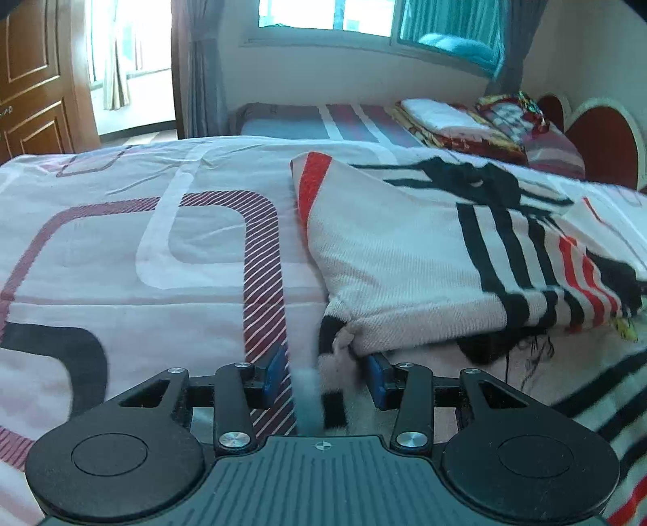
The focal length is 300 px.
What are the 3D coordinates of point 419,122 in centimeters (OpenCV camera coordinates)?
(43.1, -69.9, 118.2)

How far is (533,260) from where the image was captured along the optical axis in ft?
0.67

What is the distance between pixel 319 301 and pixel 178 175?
0.678 ft

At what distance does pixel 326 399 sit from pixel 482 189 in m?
0.28

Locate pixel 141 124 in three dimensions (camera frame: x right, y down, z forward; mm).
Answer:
(-1734, -1456, 2206)

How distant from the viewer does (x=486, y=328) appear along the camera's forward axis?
0.14 metres

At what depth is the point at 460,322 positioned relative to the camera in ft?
0.44

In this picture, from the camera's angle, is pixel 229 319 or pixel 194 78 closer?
pixel 229 319

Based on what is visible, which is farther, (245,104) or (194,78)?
(245,104)

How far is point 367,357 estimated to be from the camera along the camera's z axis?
128 mm

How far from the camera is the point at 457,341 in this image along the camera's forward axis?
0.14m

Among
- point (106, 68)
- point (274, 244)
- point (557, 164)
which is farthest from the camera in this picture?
point (106, 68)

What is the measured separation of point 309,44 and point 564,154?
1.45 meters

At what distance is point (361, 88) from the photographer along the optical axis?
1461mm

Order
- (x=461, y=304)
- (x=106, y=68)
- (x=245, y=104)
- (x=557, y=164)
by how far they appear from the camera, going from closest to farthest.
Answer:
(x=461, y=304) < (x=557, y=164) < (x=245, y=104) < (x=106, y=68)

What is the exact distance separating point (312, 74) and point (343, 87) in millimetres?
192

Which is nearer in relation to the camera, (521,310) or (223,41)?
(521,310)

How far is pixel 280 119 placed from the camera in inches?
47.21

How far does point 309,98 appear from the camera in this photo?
1.45 metres

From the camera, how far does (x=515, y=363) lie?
13.8 centimetres

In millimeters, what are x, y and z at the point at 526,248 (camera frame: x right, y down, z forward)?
(170, -25, 211)

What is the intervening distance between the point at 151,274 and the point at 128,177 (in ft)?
0.56

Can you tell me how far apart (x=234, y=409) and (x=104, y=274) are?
6.16 inches
